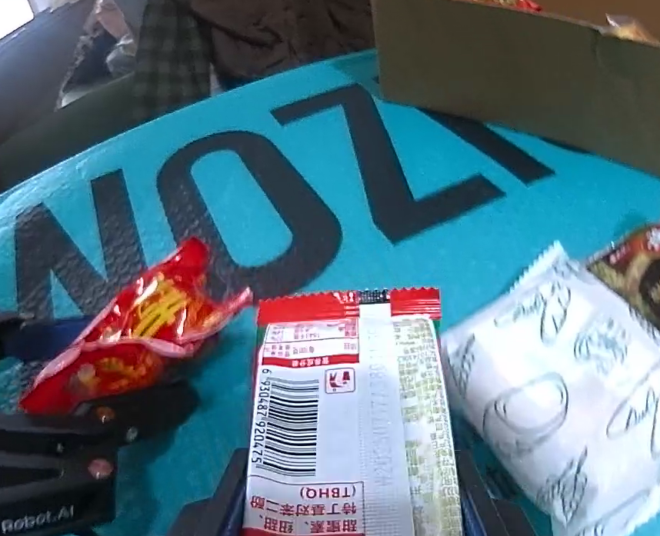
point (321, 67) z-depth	373 millimeters
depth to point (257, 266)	227 millimeters
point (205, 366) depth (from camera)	191 millimeters
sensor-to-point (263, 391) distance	119 millimeters
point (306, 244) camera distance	231 millimeters
